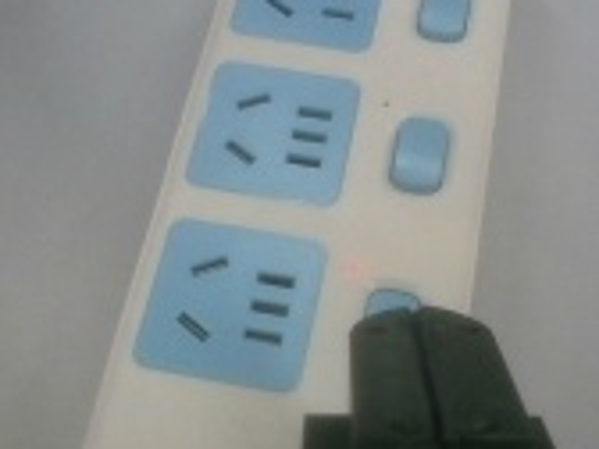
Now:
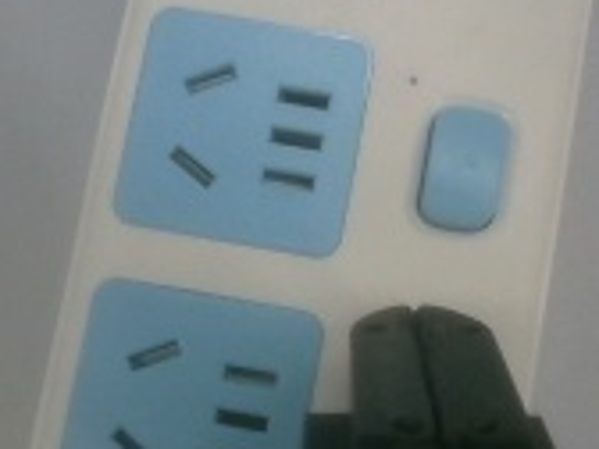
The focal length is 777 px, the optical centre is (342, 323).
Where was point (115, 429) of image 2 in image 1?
[180, 313]
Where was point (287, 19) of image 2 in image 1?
[304, 69]
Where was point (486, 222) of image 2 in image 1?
[437, 187]
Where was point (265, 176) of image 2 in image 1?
[288, 158]
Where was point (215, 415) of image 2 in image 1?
[251, 304]
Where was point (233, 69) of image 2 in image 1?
[268, 97]
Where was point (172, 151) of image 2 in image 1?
[227, 143]
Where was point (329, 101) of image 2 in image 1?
[331, 115]
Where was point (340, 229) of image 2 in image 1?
[339, 190]
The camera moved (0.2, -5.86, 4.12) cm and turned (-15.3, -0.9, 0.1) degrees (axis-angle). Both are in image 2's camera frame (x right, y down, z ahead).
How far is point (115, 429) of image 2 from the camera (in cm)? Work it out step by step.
In image 1: (180, 313)
Lens distortion: small
Corrected for the turn = (180, 313) rotated by (15.3, 0.9, -0.1) degrees = (186, 100)
Parallax in y = 100 − 429 = -329 px
Pixels from centre = 100 − 323 = -223 px
Depth = (focal length × move down − pixels from centre × move ahead) / parallax = (777 × (-5.86) − (-223) × 4.12) / (-329) = (-4553.22 − (-918.76)) / (-329) = -3634.46 / (-329) = 11.0 cm
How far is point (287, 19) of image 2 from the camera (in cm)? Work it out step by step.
In image 1: (304, 69)
Lens distortion: small
Corrected for the turn = (304, 69) rotated by (15.3, 0.9, -0.1) degrees = (311, -189)
Parallax in y = -189 − 19 = -208 px
Pixels from centre = -189 − 323 = -512 px
Depth = (focal length × move down − pixels from centre × move ahead) / parallax = (777 × (-5.86) − (-512) × 4.12) / (-208) = (-4553.22 − (-2109.44)) / (-208) = -2443.78 / (-208) = 11.7 cm
